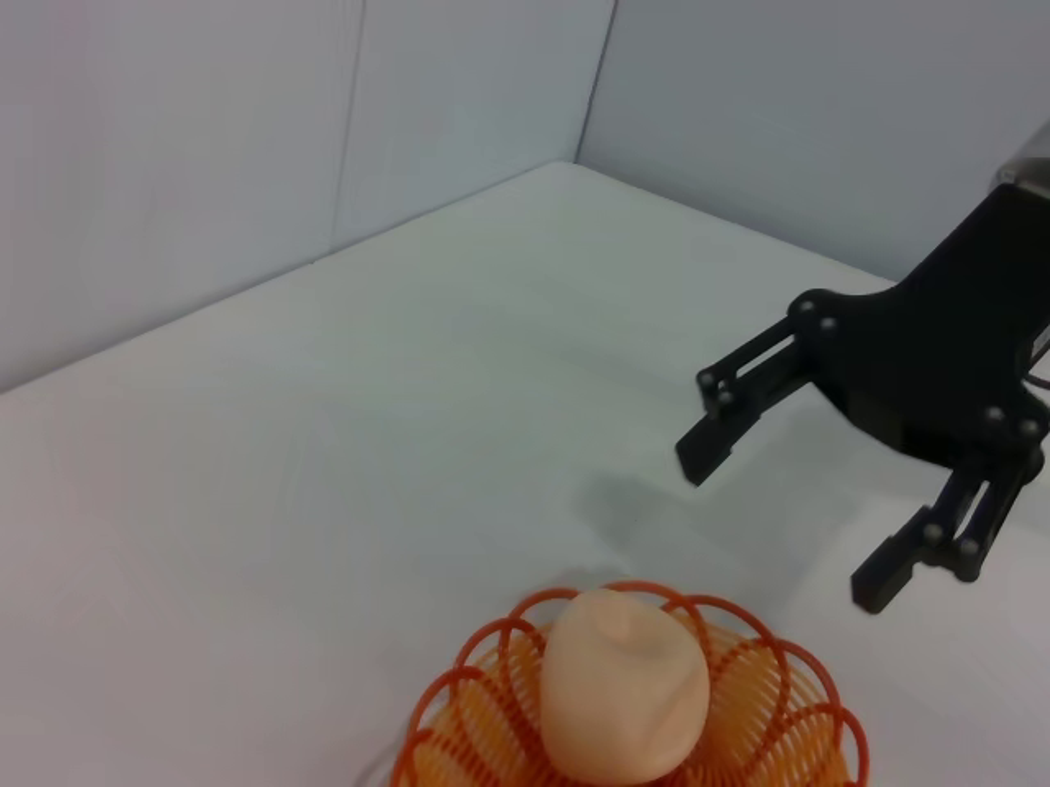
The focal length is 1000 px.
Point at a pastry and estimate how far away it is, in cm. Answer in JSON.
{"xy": [625, 692], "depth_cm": 31.4}
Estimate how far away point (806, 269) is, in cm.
85.6
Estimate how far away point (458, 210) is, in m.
0.785
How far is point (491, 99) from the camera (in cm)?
77.4
